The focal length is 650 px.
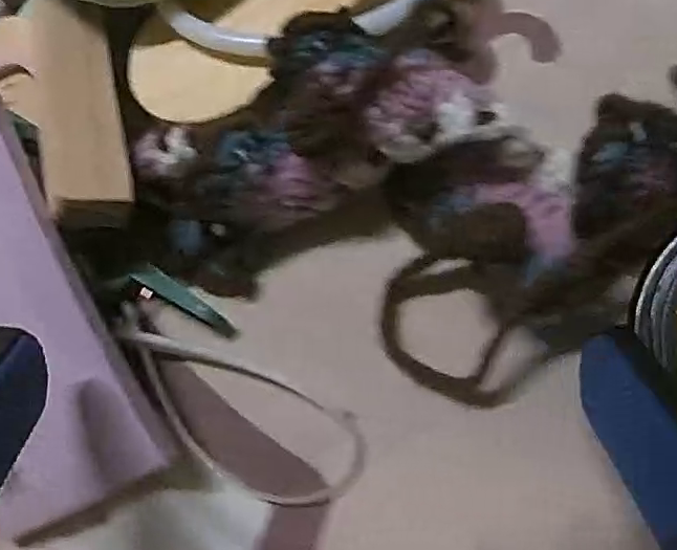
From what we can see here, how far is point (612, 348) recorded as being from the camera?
101mm

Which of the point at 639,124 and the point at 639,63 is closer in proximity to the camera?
the point at 639,124

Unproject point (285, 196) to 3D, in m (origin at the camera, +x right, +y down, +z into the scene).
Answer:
(-0.011, -0.016, 0.132)

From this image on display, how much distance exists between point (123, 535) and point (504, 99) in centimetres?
13.2

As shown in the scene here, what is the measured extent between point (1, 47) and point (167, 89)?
6.5 cm

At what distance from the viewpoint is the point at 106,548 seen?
134mm

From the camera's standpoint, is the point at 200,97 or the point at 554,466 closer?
the point at 554,466

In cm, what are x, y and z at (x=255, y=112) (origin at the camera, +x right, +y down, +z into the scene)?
(-1.7, -3.3, 13.0)

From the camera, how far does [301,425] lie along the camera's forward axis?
133 millimetres

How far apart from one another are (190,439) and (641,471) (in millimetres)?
91

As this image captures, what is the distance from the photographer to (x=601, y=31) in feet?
0.45

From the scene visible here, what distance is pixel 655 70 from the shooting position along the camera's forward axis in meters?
0.13

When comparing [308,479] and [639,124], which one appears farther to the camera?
[308,479]

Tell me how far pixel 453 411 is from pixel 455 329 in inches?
0.66

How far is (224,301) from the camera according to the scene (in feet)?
0.48

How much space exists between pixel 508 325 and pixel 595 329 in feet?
0.06

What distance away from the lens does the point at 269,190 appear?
13.1 cm

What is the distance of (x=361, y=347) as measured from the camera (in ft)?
0.45

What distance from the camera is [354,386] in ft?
0.44

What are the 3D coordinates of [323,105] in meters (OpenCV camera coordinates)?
(-0.003, -0.032, 0.118)

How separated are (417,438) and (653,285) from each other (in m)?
0.05
